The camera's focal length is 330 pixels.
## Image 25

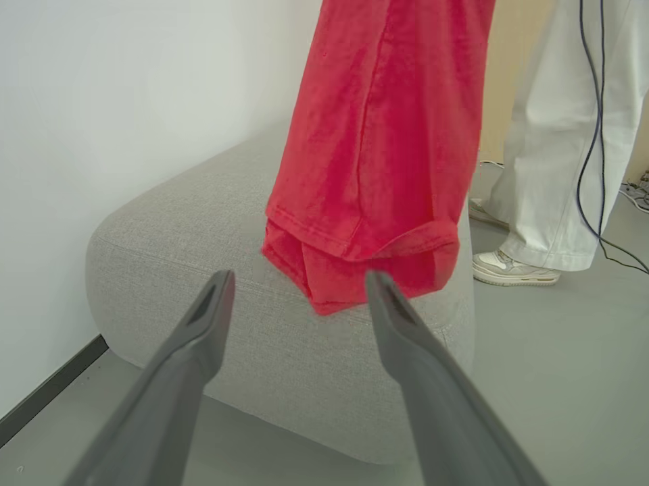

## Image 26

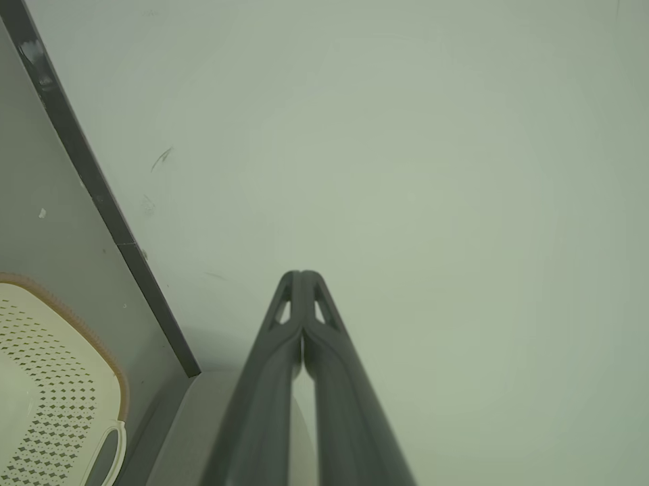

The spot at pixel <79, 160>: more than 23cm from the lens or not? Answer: yes
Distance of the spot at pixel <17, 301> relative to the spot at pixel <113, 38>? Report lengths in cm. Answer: about 38cm
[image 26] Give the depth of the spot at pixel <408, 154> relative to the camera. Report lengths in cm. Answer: about 51cm
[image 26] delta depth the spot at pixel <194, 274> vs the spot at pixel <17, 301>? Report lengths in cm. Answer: about 34cm
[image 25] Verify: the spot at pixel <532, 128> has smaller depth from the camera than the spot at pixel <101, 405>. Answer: no
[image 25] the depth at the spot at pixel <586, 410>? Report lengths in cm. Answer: about 61cm
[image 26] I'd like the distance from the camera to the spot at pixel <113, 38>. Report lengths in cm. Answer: about 44cm
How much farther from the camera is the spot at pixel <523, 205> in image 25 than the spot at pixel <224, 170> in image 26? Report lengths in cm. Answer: 26cm
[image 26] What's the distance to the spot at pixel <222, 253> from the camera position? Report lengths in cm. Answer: about 64cm
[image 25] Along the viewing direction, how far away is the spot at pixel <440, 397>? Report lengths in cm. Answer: about 7cm
